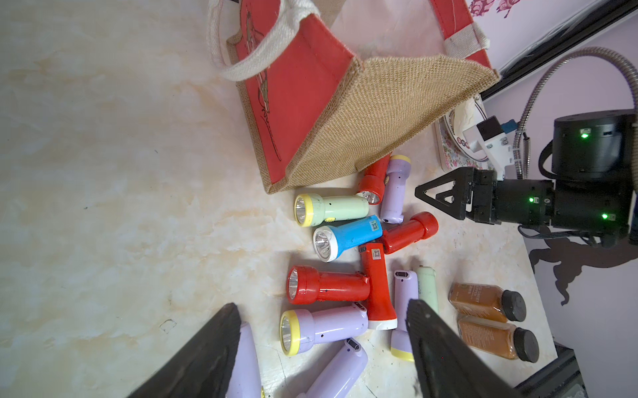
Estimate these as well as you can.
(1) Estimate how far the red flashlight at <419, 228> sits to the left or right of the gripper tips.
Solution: About 17.9 cm to the right.
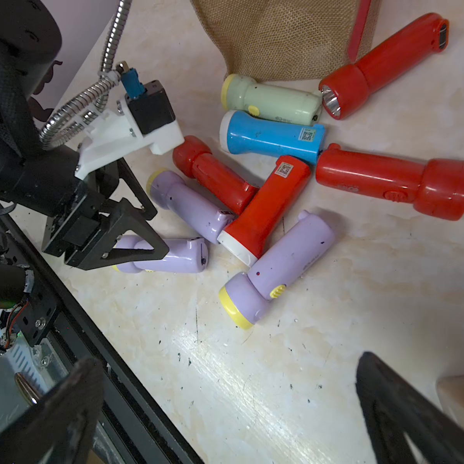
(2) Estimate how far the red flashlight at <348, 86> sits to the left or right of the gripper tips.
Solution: About 11.8 cm to the right.
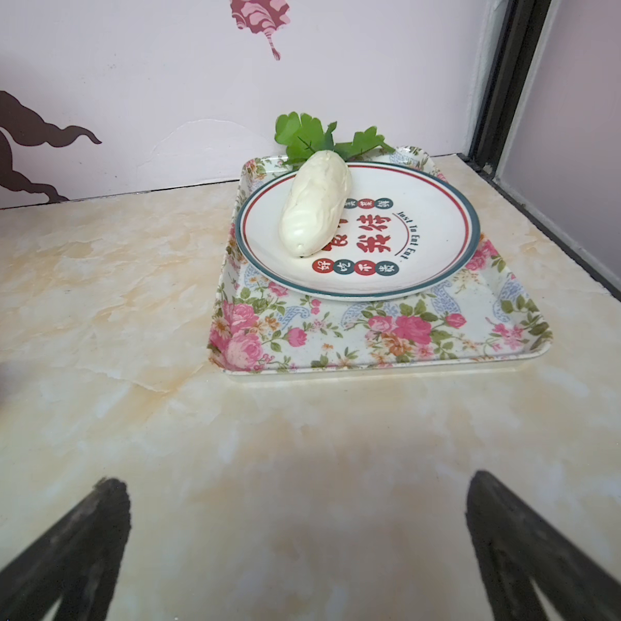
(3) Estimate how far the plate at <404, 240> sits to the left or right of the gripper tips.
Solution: About 9.0 cm to the right.
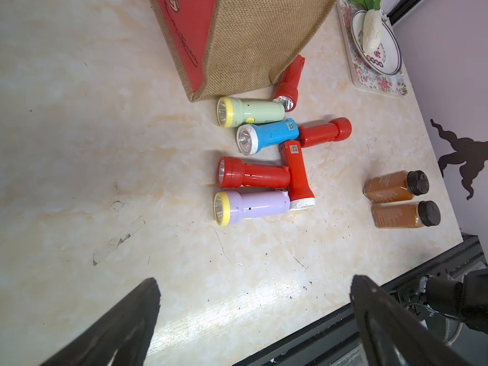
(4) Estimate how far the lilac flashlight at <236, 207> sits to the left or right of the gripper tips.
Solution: About 2.4 cm to the left.
